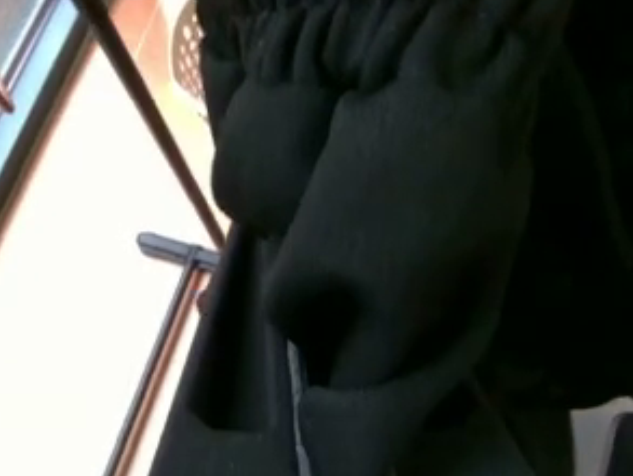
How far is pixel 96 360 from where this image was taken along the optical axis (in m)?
1.230

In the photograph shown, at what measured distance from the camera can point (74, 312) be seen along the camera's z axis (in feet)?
4.126

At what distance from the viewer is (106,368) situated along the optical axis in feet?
4.025

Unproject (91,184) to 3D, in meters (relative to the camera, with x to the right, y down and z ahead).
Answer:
(-0.437, -0.104, 1.344)

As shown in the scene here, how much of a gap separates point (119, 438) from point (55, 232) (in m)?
0.409

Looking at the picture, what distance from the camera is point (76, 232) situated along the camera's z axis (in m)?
1.310

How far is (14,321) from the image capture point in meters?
1.246

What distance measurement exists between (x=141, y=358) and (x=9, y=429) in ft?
0.847

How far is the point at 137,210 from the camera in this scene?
52.43 inches

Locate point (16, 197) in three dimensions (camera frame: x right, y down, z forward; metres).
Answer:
(-0.583, -0.078, 1.326)

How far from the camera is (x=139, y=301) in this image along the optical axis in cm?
127.2

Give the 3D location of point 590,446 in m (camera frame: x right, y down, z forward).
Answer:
(0.340, 0.260, 0.905)

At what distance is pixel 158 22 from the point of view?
147.9 cm

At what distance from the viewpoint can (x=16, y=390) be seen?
120.4cm
